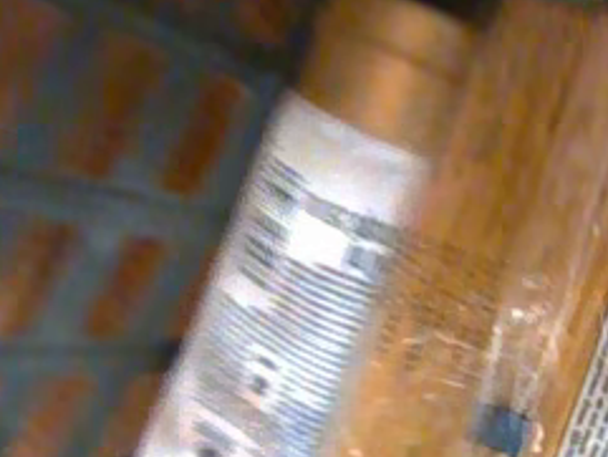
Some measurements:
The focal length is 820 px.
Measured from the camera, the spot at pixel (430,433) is 15 cm away.
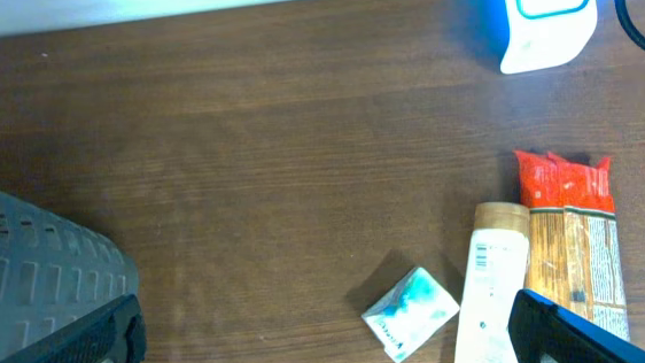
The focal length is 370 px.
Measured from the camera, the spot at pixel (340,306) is 37 cm away.
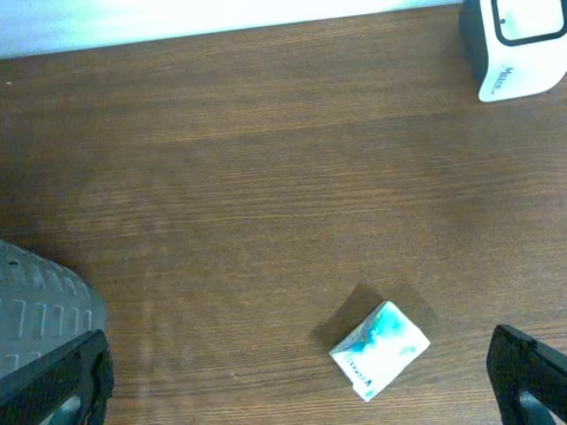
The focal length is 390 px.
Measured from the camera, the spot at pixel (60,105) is 49 cm away.
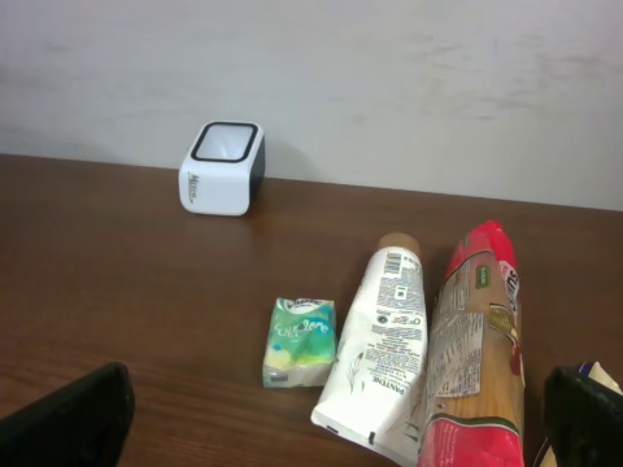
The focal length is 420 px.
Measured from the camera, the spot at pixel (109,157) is 71 cm away.
